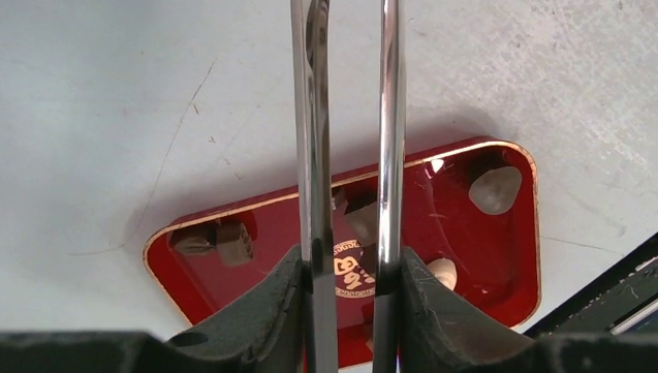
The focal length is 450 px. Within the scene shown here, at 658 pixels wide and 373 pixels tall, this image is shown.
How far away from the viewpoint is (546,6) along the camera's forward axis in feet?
0.71

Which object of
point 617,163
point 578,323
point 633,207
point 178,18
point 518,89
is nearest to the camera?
point 178,18

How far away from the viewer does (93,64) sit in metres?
0.23

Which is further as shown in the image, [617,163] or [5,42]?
[617,163]

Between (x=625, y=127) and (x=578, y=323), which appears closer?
(x=625, y=127)

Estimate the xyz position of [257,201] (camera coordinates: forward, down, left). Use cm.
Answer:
(26.6, 0.9, 4.2)

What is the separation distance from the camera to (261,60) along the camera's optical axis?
230 mm

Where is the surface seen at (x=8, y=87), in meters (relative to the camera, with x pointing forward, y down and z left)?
(0.236, -0.050, 0.161)

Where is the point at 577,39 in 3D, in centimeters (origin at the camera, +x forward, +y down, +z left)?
(22.6, -7.7, -13.1)

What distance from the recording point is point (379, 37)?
0.23 meters

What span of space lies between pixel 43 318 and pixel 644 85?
424 mm

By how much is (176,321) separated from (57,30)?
211mm

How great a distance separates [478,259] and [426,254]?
0.04 m

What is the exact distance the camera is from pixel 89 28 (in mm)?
221

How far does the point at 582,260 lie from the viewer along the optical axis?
31.5 centimetres

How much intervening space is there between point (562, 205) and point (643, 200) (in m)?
0.06

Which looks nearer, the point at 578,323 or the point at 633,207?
the point at 633,207

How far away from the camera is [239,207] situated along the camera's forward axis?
26.4 cm

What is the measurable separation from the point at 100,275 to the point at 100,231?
39 millimetres

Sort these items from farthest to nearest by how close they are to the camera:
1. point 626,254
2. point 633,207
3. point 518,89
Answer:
point 626,254
point 633,207
point 518,89

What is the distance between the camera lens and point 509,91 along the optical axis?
0.792ft

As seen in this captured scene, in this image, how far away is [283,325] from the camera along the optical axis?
3.26 inches

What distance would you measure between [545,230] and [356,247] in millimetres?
133
